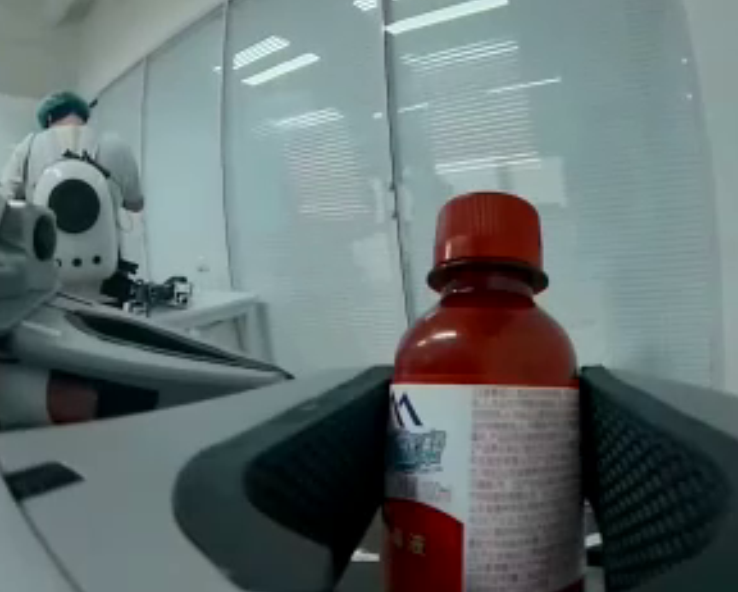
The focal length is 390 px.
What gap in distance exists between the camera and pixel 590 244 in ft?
3.463

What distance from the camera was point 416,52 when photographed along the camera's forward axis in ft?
4.136

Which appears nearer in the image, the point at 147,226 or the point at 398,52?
the point at 398,52

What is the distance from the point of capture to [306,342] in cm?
192.4

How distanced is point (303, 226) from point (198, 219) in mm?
895

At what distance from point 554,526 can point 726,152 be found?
118.9cm

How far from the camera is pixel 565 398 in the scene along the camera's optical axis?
0.094 meters

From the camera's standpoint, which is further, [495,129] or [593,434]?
[495,129]

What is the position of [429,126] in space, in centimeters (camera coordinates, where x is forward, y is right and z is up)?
(130.1, 19.7, 60.5)

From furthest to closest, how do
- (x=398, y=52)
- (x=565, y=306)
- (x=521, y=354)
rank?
1. (x=398, y=52)
2. (x=565, y=306)
3. (x=521, y=354)

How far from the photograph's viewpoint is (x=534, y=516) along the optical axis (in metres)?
0.089

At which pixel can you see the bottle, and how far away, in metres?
(485, 452), 0.090 metres

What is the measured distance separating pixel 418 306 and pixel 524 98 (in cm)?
85.4

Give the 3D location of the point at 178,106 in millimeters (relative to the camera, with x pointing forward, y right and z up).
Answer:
(2312, -1292, 1111)

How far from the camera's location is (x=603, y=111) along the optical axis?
3.018ft

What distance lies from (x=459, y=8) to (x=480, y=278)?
1.453 m

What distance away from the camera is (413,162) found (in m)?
1.372

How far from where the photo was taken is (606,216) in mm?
1005
